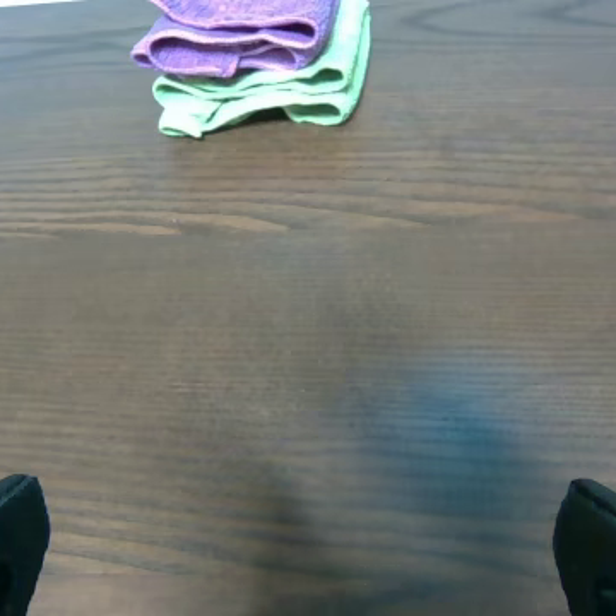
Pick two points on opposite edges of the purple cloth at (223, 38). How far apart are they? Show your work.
Real span ≈ 11.6 cm
Endpoints: (142, 38), (327, 38)
Apparent span = 327 - 142 = 185 px
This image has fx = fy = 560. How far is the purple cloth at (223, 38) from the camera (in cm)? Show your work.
Depth = focal length · real span / apparent span = 560 · 11.6 / 185 = 35.1 cm
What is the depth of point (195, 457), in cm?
23.0
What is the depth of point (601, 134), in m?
0.342
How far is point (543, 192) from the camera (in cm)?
31.3
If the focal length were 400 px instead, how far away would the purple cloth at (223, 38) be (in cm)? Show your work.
Depth = focal length · real span / apparent span = 400 · 11.6 / 185 = 25.1 cm
